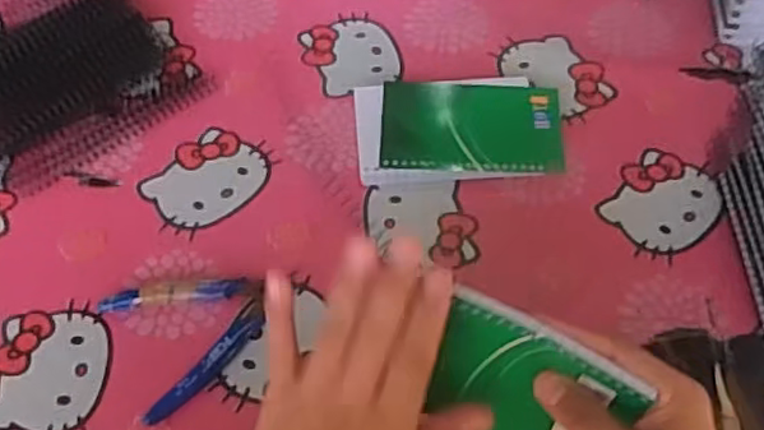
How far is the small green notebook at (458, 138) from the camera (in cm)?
56.2
